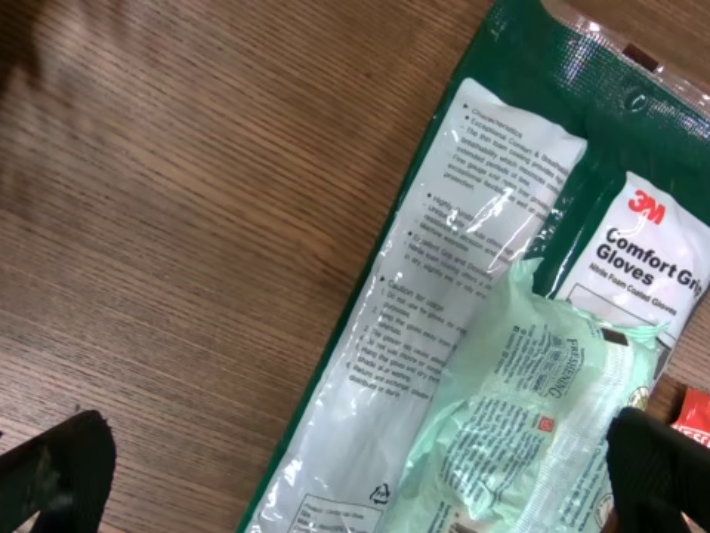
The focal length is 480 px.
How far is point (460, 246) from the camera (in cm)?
18.0
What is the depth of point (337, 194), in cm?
17.7
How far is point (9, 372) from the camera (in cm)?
16.8
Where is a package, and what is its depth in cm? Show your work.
Position in the image: (548, 369)
Endpoints: (440, 386), (591, 460)
Apparent size = √((591 − 440)² + (460 − 386)²) = 168 px
Actual size ≈ 5.5 cm
Depth = focal length × actual size ÷ apparent size = 480 × 5.5 ÷ 168 = 15.7 cm
